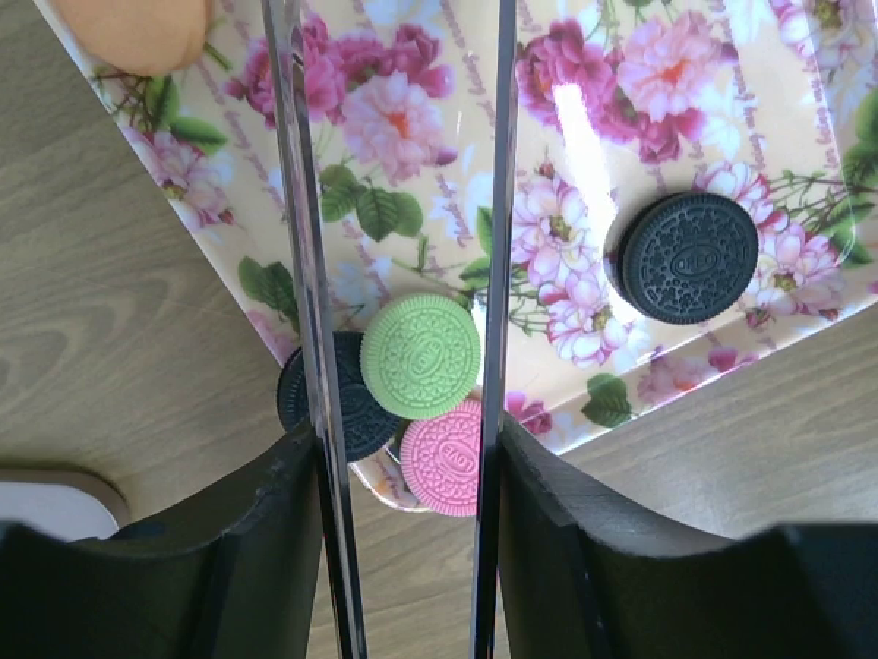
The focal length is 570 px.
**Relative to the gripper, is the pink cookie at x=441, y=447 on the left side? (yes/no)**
no

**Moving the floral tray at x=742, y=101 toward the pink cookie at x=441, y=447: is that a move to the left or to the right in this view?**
left

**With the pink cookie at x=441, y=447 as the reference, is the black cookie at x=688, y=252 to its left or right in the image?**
right

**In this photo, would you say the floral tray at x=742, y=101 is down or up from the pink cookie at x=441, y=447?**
up

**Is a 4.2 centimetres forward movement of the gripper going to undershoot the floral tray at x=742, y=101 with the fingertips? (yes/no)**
yes

